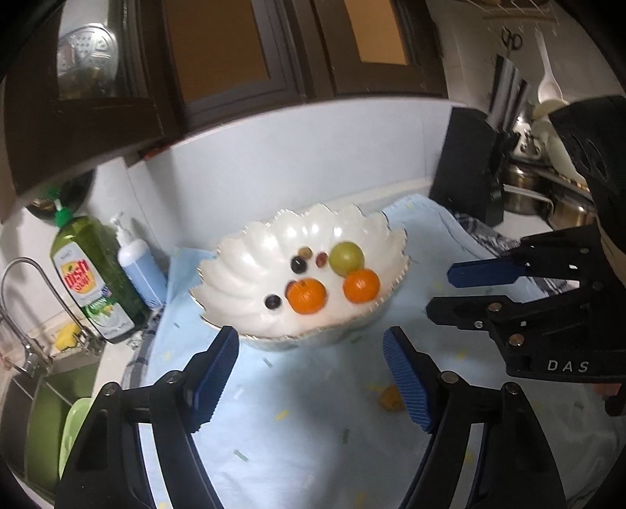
is the camera less than 9 cm away from the pale blue cloth @ (297, 422)
no
How far apart are the pale blue cloth @ (297, 422) and the surface at (463, 147) in real space, point to point? Round it.
about 48 cm
Depth to the small yellow-orange fruit @ (390, 397), please. Round it.
about 18 cm
Say whether the black block @ (469, 167) is located less than 20 cm from the camera that shot this.
no
Say which is nearer to the lens: the surface at (463, 147) or the surface at (443, 411).
the surface at (443, 411)
How far off is the surface at (263, 203) from whoever took this picture? Round it.
about 41 cm
